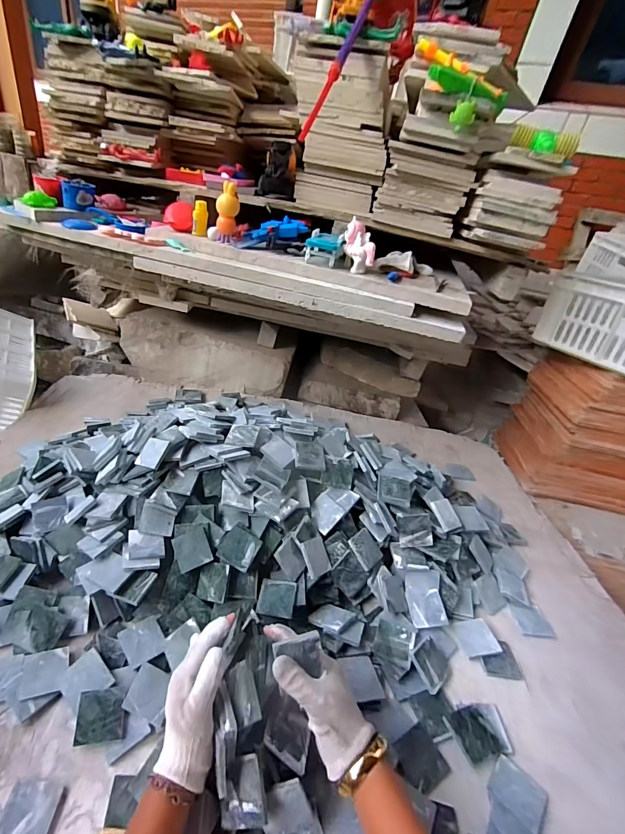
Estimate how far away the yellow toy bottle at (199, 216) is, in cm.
76.0
